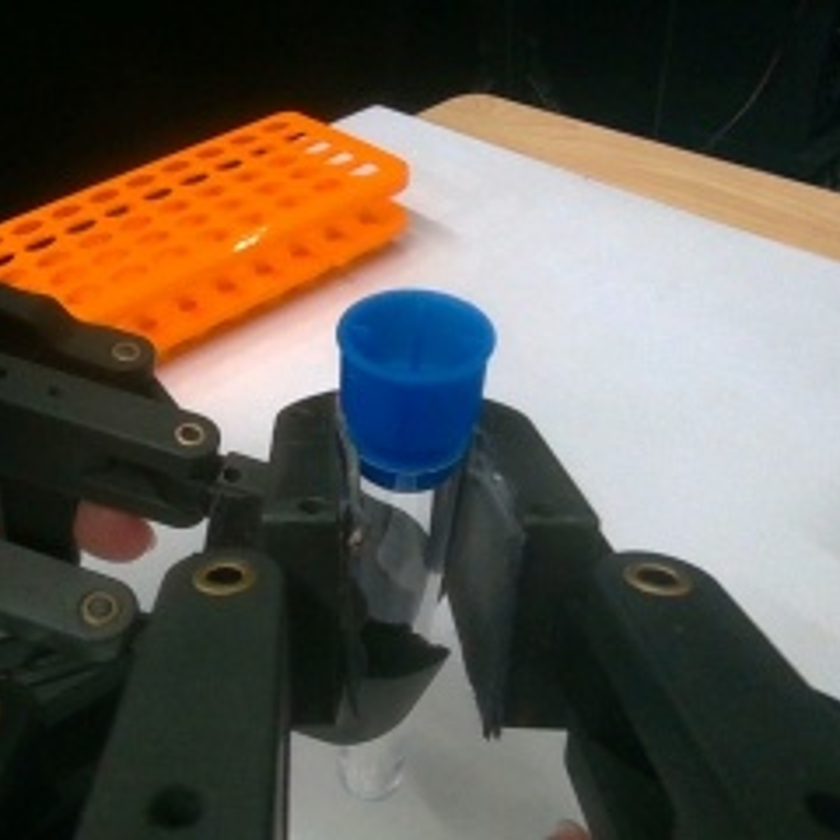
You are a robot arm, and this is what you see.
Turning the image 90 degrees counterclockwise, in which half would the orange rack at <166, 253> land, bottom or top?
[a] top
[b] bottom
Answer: b
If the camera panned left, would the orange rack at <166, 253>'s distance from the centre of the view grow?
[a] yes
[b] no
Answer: b
